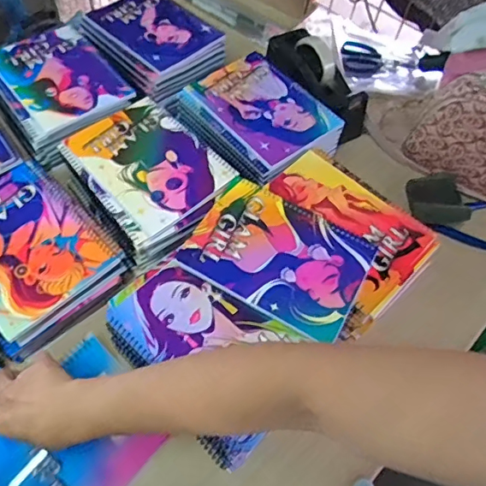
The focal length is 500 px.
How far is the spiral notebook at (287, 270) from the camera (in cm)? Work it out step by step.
Edges: (202, 220), (353, 305)
Real span ≈ 20.2 cm
Span in the image = sqrt((353 - 202)^2 + (305 - 220)^2) = 173 px
Depth = focal length * real span / span in the image = 500 * 20.2 / 173 = 58.4 cm
